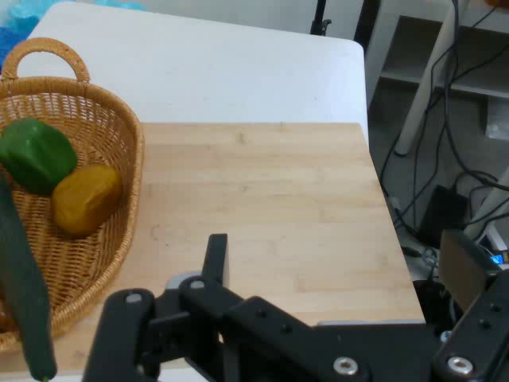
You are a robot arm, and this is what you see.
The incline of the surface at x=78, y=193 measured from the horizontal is 6°.
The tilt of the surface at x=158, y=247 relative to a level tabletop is 1°.
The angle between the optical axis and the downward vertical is 42°.
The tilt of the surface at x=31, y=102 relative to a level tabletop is 71°.
